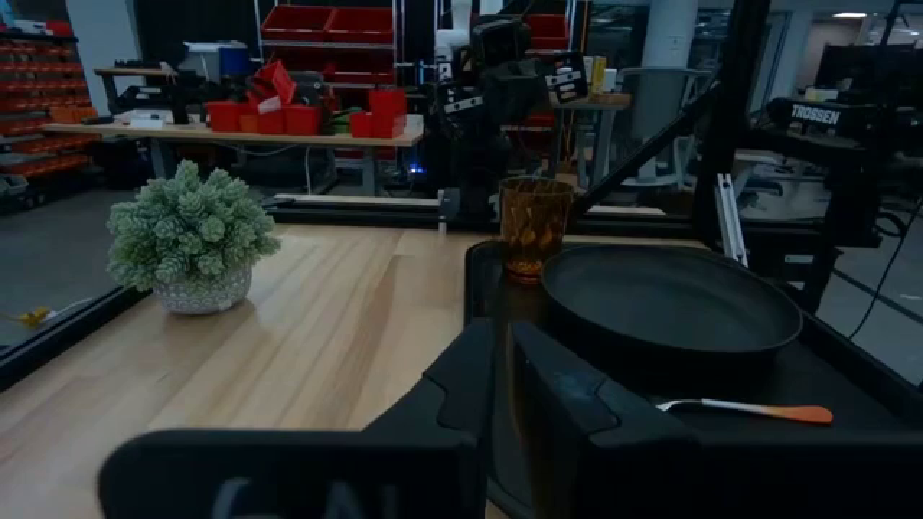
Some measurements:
I can touch the fork with my fingertips by moving 25.1 cm right, 17.6 cm down and 20.2 cm forward.
Compared with the fingertips, the plant sits off to the side by 25.5 cm left.
